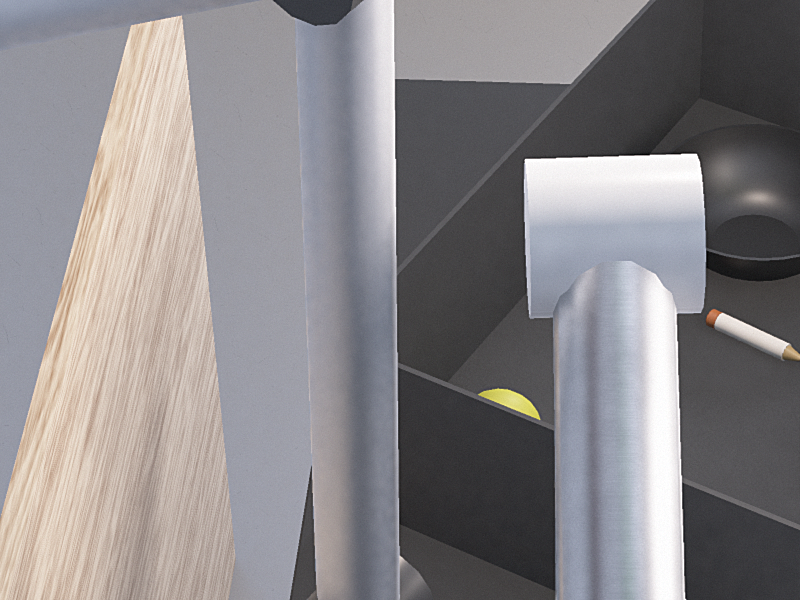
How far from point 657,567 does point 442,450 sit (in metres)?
0.521

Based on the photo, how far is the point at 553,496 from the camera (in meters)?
2.243

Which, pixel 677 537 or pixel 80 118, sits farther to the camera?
pixel 80 118

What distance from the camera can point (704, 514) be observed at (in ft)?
7.090

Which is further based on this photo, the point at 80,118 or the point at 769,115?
the point at 80,118

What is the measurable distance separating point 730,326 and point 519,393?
0.616ft

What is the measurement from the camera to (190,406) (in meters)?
2.923

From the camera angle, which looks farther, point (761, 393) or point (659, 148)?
point (659, 148)

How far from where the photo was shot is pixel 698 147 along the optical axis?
2.621 m

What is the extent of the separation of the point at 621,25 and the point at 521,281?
4.854 ft

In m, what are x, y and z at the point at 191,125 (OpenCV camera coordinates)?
(-0.198, -0.166, 2.867)

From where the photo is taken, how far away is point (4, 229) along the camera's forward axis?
3701 millimetres

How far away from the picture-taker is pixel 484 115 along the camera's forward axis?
2755 mm

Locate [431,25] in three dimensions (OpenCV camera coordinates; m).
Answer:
(0.042, -0.363, 3.987)

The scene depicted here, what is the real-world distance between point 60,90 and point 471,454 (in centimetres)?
175.6

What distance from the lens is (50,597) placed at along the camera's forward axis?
228.7cm

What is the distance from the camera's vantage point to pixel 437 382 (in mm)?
2240

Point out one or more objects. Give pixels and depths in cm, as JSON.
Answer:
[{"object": "bowl", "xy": [750, 199], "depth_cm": 263.4}]
